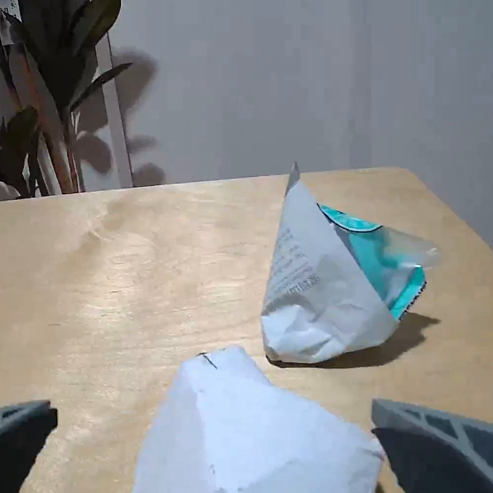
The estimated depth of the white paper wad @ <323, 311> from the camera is 0.251 m.
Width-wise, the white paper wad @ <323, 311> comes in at 0.074 m.
